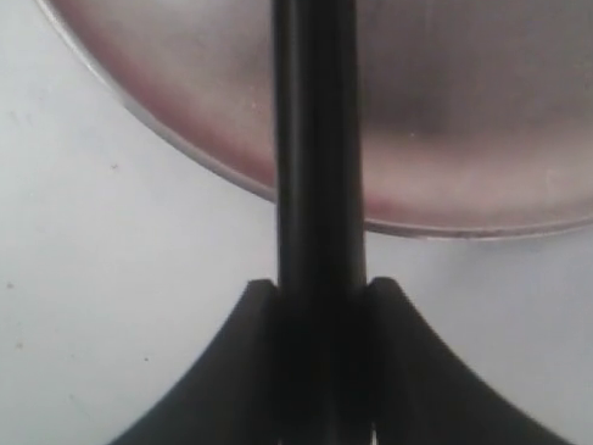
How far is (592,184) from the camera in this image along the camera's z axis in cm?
15.4

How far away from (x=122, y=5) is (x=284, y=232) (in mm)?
91

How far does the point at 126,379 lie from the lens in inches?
7.82

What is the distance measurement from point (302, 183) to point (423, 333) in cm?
3.5

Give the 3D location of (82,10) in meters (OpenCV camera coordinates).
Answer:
(-0.059, -0.059, 0.166)

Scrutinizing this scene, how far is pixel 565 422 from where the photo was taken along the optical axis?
0.174 metres

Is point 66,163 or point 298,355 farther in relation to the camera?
point 66,163

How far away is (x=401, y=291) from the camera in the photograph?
0.113 meters

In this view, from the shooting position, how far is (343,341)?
11.3 cm

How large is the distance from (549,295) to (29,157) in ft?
0.525

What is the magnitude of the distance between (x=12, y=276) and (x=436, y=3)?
0.505ft

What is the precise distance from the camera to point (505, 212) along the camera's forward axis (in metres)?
0.157

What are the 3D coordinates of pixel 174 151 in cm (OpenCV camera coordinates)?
(-3.7, -2.1, 18.1)

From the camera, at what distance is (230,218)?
0.598 ft

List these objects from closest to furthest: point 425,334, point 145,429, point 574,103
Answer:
point 145,429
point 425,334
point 574,103

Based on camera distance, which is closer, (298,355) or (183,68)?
(298,355)

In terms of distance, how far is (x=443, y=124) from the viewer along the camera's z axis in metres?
0.161

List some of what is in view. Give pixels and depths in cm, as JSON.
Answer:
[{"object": "knife handle", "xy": [315, 177], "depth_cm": 11.2}]
